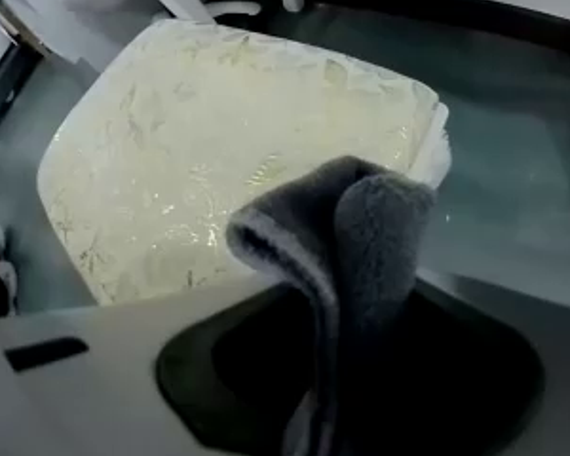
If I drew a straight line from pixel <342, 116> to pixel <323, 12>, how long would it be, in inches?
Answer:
approx. 33.5 inches
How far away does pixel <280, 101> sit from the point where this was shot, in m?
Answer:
approx. 0.174 metres
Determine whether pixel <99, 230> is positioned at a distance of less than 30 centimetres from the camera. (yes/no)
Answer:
yes
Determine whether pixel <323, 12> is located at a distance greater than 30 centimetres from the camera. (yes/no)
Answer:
yes
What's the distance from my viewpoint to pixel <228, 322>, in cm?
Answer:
approx. 8.1 centimetres
